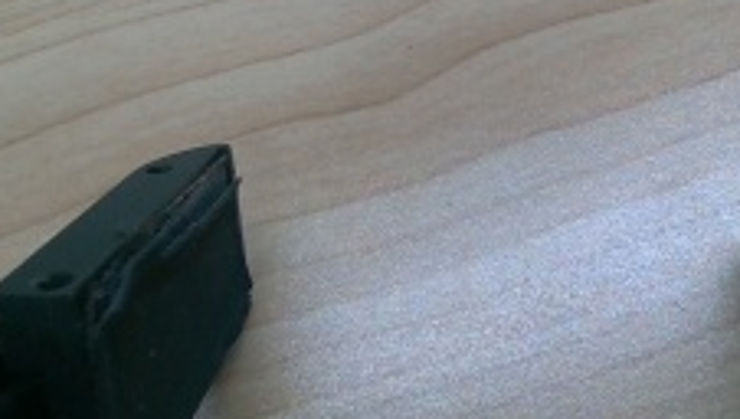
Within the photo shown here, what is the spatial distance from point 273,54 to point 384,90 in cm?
2.1

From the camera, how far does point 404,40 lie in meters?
0.12

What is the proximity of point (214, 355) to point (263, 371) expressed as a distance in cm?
1.6

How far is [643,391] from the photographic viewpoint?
0.10 metres

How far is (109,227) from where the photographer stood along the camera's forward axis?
76 mm

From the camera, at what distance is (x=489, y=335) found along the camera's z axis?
0.10m

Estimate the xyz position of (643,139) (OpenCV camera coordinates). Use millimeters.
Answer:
(45, -11, 111)

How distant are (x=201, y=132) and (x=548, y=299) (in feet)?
0.20

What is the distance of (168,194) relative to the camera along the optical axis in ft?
0.27

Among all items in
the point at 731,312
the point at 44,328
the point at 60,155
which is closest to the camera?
the point at 44,328

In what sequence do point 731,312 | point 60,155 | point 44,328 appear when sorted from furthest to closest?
1. point 60,155
2. point 731,312
3. point 44,328

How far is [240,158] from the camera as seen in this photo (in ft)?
0.39

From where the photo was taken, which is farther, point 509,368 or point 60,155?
point 60,155

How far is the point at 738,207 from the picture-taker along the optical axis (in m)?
0.10

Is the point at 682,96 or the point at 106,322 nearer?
the point at 106,322

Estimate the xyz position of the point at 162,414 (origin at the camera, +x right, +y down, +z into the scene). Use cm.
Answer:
(-2.1, 2.1, 7.8)

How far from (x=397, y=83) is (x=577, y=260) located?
0.139 ft

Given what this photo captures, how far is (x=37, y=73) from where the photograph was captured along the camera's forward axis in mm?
129

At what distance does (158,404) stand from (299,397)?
0.091 feet

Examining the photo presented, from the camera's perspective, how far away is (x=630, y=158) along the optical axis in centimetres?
11.0

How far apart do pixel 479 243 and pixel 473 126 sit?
2.1 centimetres

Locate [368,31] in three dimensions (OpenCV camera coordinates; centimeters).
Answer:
(0.0, -3.1, 12.5)
